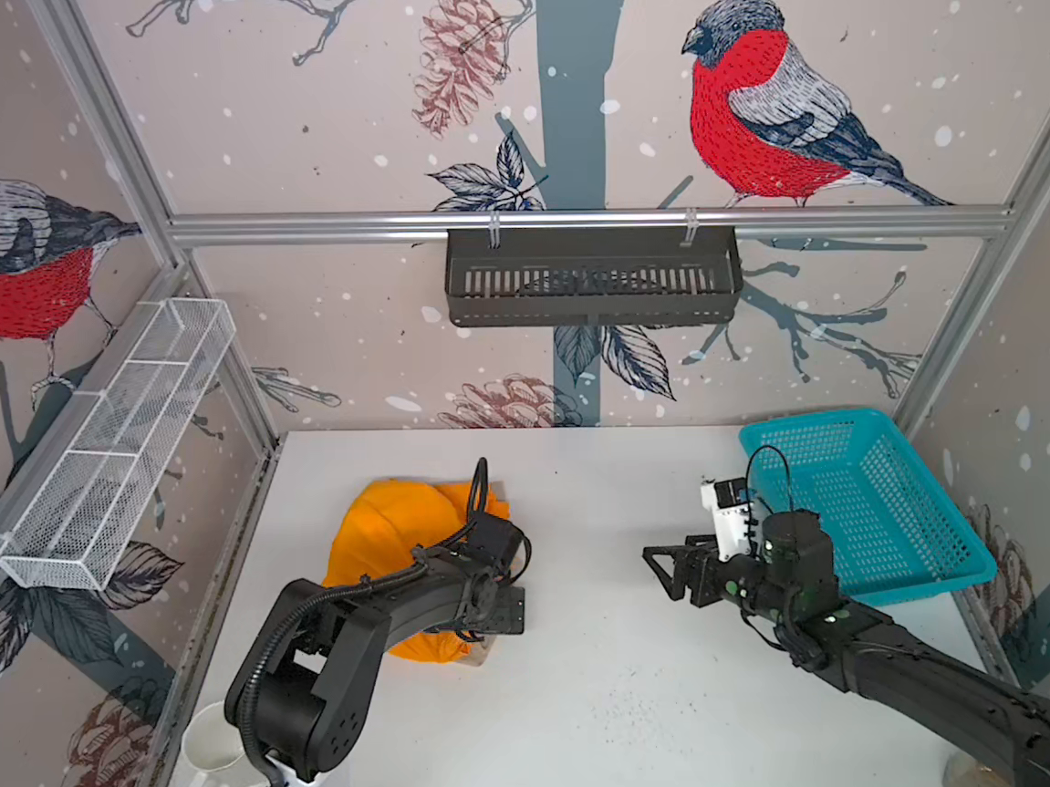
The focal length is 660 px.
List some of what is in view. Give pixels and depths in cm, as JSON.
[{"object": "aluminium horizontal frame bar", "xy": [188, 226], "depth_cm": 93.8}, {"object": "black hanging wire basket", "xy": [690, 273], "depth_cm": 95.2}, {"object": "white wire mesh shelf", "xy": [70, 534], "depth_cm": 70.4}]
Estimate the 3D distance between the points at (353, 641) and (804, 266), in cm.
88.2
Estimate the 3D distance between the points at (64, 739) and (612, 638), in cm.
68.8
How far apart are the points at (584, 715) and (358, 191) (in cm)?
78.6
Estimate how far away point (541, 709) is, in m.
0.894
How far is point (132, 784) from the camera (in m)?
0.880
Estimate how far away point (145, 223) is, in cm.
91.5
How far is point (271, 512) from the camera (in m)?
1.130
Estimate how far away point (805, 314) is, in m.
1.091
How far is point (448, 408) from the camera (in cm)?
122.7
